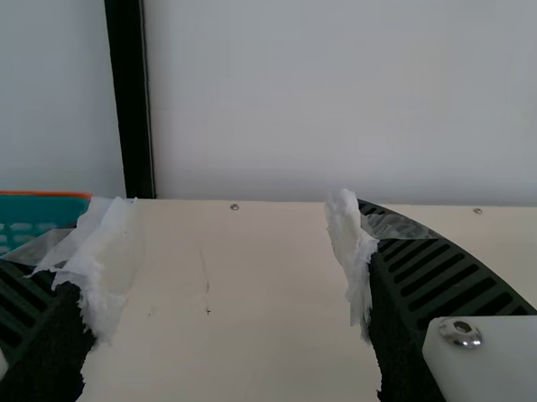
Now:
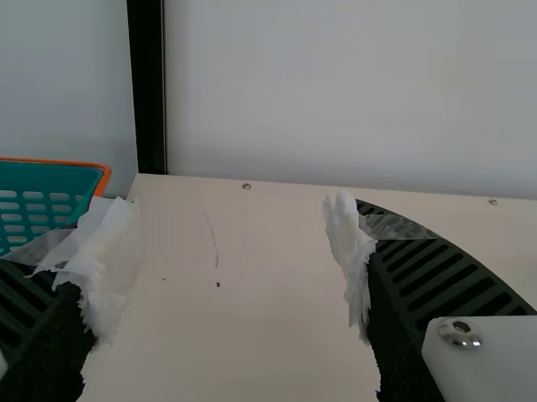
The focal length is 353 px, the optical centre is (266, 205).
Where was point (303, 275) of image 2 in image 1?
[293, 296]
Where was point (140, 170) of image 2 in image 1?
[128, 196]
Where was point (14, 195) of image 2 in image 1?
[2, 227]
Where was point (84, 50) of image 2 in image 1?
[68, 80]
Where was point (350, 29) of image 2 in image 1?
[330, 49]
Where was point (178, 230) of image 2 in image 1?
[167, 256]
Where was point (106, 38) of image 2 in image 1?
[90, 67]
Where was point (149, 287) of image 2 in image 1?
[139, 317]
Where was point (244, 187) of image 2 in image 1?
[232, 207]
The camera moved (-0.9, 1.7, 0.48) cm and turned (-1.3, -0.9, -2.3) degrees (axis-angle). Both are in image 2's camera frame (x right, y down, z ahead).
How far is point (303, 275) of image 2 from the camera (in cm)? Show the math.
In image 1: (293, 296)
Lens distortion: small
Without the rotation = (293, 296) rotated by (1.3, 0.9, 2.3) degrees = (295, 289)
Shift in y = 289 − 275 = 14 px
Pixels from centre = 289 − 205 = 84 px
Depth = (focal length × move down − pixels from centre × move ahead) ÷ shift = (353 × 1.7 − 84 × 0.48) ÷ 14 = (600.1 − 40.32) ÷ 14 = 559.78 ÷ 14 = 40.0 cm
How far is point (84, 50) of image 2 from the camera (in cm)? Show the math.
In image 1: (68, 80)
Lens distortion: small
Without the rotation = (68, 80) rotated by (1.3, 0.9, 2.3) degrees = (79, 64)
Shift in y = 64 − 50 = 14 px
Pixels from centre = 64 − 205 = -141 px
Depth = (focal length × move down − pixels from centre × move ahead) ÷ shift = (353 × 1.7 − (-141) × 0.48) ÷ 14 = (600.1 − (-67.68)) ÷ 14 = 667.78 ÷ 14 = 47.7 cm
